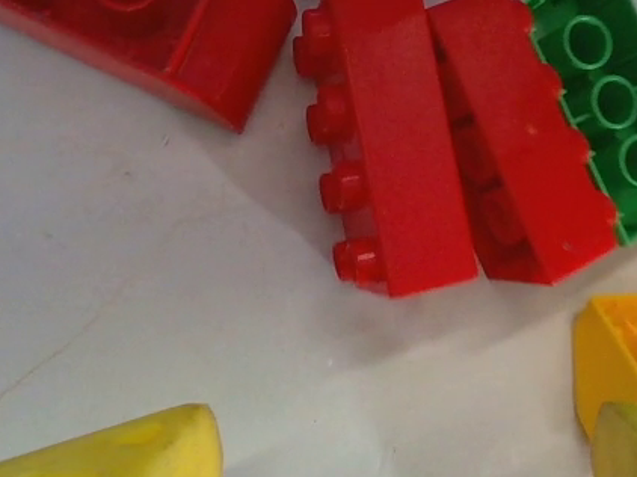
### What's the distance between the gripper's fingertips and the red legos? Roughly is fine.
5 cm

